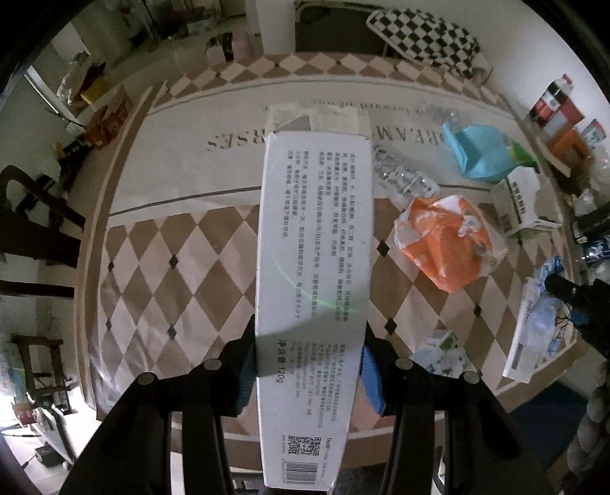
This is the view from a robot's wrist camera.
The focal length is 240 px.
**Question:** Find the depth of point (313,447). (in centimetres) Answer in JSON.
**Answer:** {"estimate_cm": 9.0}

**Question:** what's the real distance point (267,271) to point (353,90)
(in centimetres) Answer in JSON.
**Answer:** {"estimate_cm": 39.4}

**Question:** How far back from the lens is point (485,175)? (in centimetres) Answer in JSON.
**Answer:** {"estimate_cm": 27.0}

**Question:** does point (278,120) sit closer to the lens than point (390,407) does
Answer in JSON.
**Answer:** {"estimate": false}

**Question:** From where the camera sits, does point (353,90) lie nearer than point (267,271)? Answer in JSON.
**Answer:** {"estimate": false}

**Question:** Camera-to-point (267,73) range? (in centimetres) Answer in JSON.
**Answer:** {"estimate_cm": 34.6}

